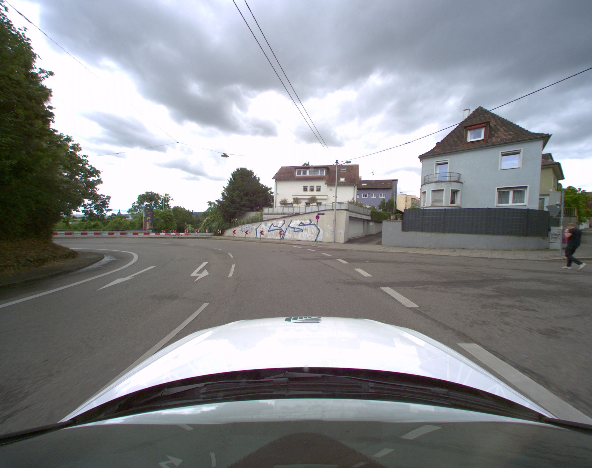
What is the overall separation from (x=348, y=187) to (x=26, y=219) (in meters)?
30.0

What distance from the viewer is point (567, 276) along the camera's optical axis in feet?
22.9

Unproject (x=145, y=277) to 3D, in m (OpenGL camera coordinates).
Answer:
(-5.77, -1.63, -8.28)

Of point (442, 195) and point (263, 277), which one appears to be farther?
point (442, 195)

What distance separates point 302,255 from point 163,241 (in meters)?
26.0

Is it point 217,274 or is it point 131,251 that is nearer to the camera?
point 217,274

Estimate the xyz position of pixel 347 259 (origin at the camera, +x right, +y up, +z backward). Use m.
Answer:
(2.44, -1.36, -11.43)

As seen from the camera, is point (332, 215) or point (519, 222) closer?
point (519, 222)

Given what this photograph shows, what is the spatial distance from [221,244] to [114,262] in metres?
11.4

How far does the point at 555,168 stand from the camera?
25313 mm

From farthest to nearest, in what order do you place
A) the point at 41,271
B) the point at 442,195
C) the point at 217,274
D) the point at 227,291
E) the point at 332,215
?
1. the point at 332,215
2. the point at 442,195
3. the point at 41,271
4. the point at 217,274
5. the point at 227,291

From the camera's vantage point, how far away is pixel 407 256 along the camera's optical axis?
12.5m

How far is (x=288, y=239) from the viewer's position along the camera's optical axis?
27307 mm

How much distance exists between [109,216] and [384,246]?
177 feet

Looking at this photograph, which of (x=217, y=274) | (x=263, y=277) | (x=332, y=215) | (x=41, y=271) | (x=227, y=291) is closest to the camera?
(x=227, y=291)

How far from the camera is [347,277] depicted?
7176 mm

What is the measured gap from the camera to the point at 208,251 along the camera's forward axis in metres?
17.8

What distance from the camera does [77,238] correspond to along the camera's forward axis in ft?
114

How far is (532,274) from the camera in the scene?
24.0 feet

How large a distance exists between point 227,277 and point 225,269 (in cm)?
185

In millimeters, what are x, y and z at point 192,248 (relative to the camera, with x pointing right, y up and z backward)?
(-10055, -1475, -20671)

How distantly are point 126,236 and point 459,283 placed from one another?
4372 cm

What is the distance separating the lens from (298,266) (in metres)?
9.77
